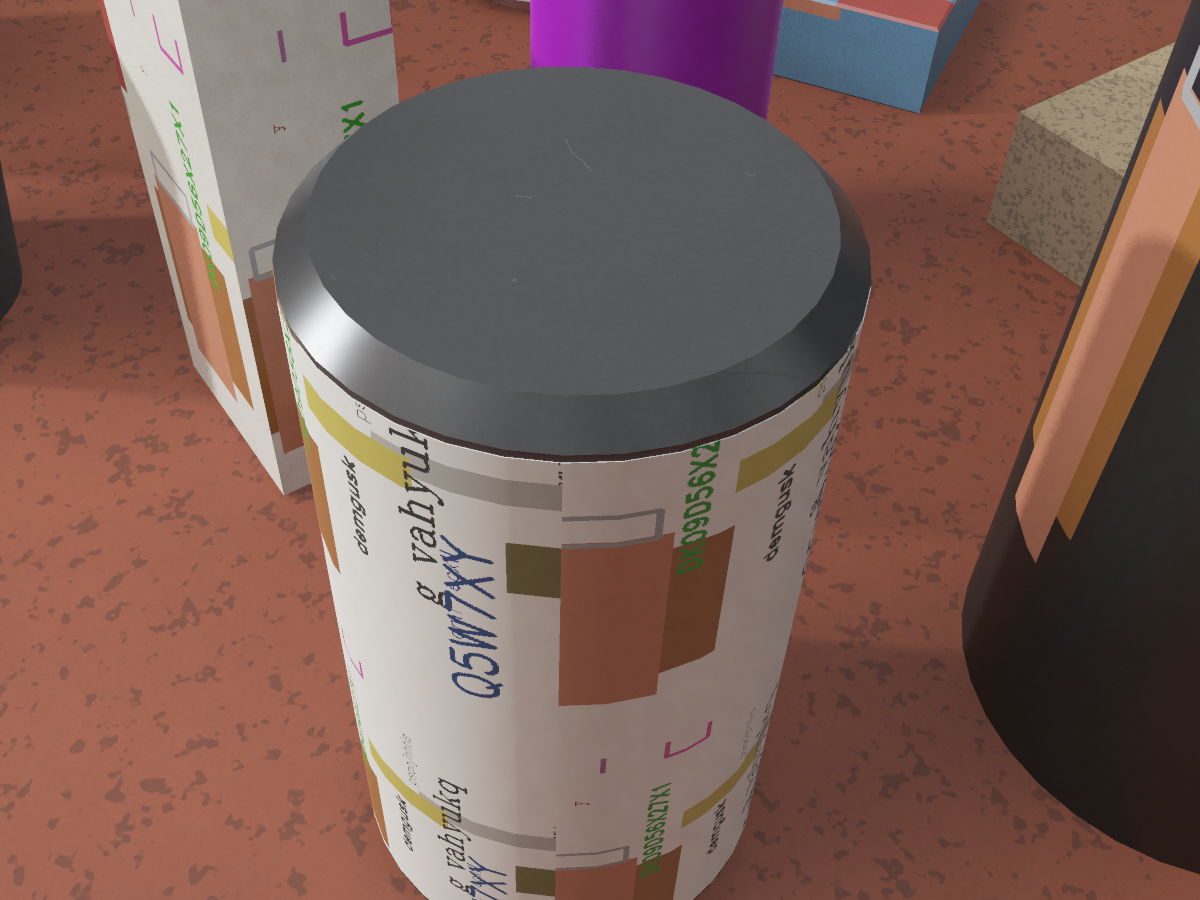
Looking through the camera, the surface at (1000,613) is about 23 cm away.
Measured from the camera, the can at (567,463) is 13 cm away.
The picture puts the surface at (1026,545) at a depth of 22 cm.
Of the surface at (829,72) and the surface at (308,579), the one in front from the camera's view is the surface at (308,579).
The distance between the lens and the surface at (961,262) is 34 cm.
